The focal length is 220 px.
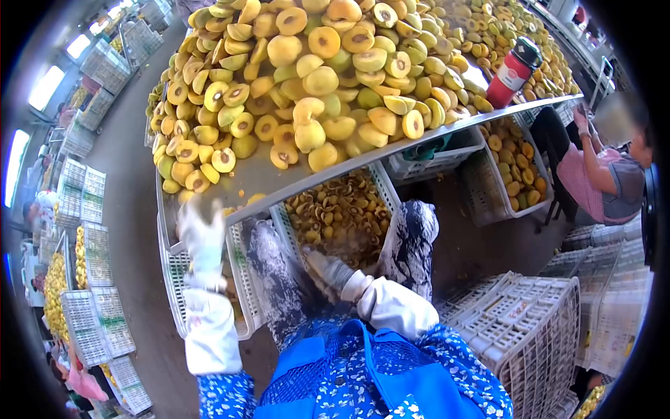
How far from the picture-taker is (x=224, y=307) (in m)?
0.298

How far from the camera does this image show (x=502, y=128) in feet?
2.034

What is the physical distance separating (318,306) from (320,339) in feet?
0.734

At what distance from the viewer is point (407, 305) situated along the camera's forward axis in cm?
36.2

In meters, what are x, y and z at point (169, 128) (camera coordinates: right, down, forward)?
(-0.466, -0.252, 0.438)

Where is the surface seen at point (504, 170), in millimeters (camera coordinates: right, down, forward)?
(616, -167, 572)

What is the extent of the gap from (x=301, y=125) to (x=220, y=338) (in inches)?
16.13

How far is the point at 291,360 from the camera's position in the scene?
0.255 meters

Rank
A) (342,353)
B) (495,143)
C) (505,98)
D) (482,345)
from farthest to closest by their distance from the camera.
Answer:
(495,143)
(505,98)
(482,345)
(342,353)

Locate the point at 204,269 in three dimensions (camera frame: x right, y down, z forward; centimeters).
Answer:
(-20.8, 8.5, 29.4)

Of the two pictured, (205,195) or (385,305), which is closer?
(385,305)

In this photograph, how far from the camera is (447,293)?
0.736 meters

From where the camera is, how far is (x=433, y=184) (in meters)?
0.852

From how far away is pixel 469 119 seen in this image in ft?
1.369

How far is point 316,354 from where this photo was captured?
24.5 centimetres

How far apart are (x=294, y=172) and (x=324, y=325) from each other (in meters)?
0.360

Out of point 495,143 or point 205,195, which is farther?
point 495,143

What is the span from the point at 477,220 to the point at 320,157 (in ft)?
2.359

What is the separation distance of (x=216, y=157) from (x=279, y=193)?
20.8 centimetres

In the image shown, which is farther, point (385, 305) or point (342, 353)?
point (385, 305)

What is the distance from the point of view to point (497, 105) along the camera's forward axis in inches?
16.17

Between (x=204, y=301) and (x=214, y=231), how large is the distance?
0.386 feet

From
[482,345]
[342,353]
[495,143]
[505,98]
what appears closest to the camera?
[342,353]
